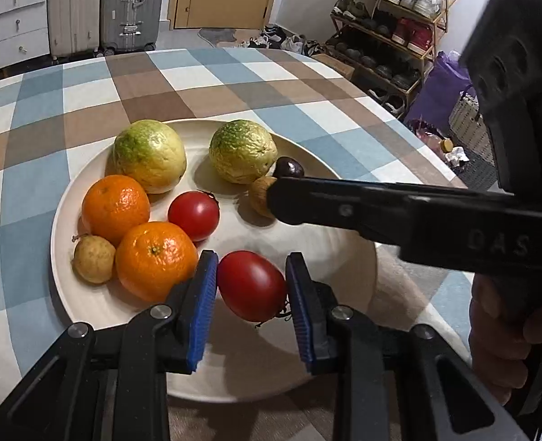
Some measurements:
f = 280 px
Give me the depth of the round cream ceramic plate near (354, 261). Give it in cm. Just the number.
17.8
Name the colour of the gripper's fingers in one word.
Black
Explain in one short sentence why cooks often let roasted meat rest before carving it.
Resting helps the meat keep more of its juices when it is cut.
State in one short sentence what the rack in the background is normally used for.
It is normally used for storing shoes.
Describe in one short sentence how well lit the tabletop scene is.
The tabletop scene is well lit, with details easy to see.
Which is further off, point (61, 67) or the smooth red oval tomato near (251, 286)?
point (61, 67)
